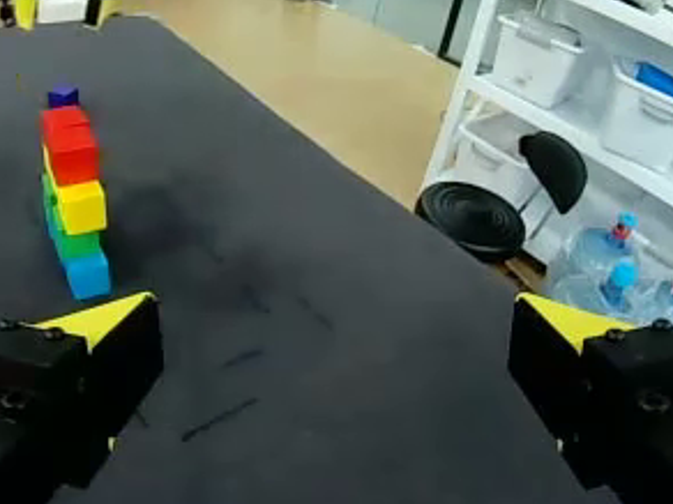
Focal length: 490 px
estimated 3D distance, the point at <351, 479> to the point at <503, 120>	6 feet
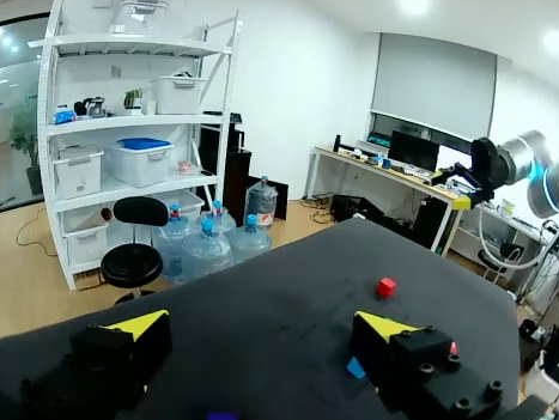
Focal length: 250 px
estimated 3D distance, the point at <278, 382> to the point at <228, 92>	5 feet
